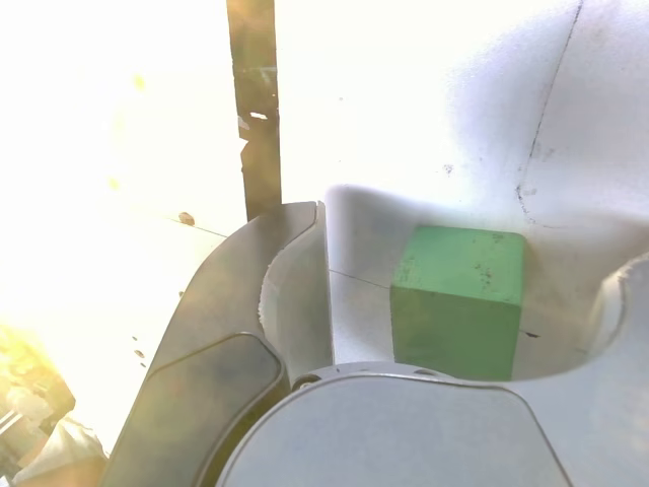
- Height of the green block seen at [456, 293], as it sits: 0.040 metres.
